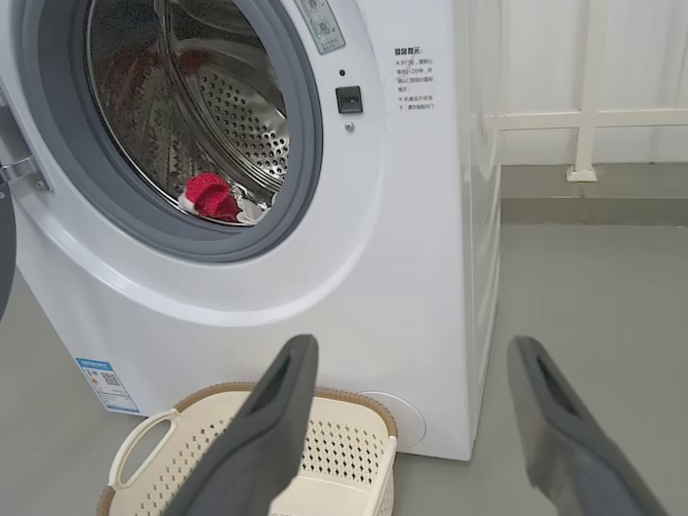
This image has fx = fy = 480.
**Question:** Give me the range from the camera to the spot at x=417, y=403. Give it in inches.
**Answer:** 22.6 in

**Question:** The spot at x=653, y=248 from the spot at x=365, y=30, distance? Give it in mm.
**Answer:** 947 mm

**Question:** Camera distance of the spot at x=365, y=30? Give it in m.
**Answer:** 0.409 m

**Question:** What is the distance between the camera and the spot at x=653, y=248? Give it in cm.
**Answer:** 104.0 cm

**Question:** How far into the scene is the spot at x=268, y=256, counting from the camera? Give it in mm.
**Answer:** 563 mm

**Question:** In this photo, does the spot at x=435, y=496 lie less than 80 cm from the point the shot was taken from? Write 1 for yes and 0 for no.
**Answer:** 1

